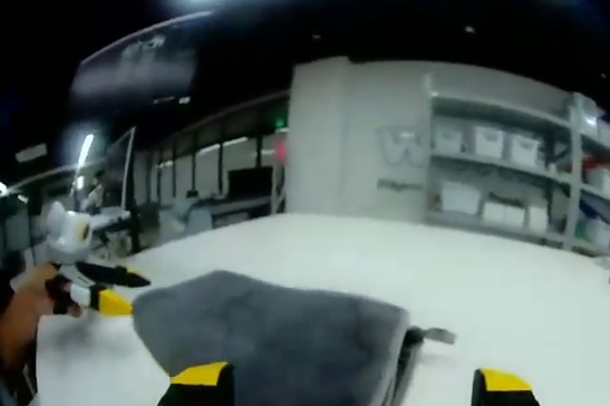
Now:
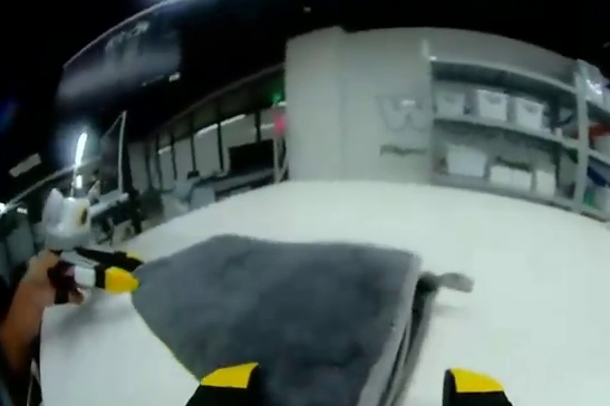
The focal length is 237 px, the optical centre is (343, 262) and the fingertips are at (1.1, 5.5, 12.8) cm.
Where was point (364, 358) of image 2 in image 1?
[354, 405]
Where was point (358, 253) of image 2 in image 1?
[353, 306]
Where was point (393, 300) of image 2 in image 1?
[382, 354]
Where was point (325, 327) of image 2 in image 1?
[321, 375]
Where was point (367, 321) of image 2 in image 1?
[358, 372]
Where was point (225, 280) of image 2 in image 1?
[227, 321]
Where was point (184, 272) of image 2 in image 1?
[185, 307]
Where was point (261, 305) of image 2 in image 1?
[262, 349]
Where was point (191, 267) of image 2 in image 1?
[192, 303]
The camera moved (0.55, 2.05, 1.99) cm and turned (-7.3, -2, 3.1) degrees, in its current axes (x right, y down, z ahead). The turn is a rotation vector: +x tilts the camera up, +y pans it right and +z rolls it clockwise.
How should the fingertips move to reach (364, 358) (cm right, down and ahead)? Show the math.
Same point in image 1: (354, 405)
Lens distortion: too large to triangulate
Depth by eye ~ 11.9 cm
Right of the camera ~ 1.1 cm
Down from the camera ~ 5.1 cm
Offset = (right, down, depth) - fingertips = (1.1, 5.1, 11.9) - (1.1, 5.5, 12.8) = (0.0, -0.4, -0.9) cm
Between the fingers? yes
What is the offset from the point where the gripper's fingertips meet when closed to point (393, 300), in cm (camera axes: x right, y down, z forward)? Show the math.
Same point in image 1: (382, 354)
Lens distortion: too large to triangulate
Depth by eye ~ 15.4 cm
Right of the camera = (x - centre x) * depth / focal length = (393 - 343) * 15.4 / 237 = 3.2 cm
Down from the camera = (y - centre y) * depth / focal length = (300 - 262) * 15.4 / 237 = 2.5 cm
Offset = (right, down, depth) - fingertips = (3.2, 2.5, 15.4) - (1.1, 5.5, 12.8) = (2.1, -3.0, 2.6) cm
Between the fingers? no
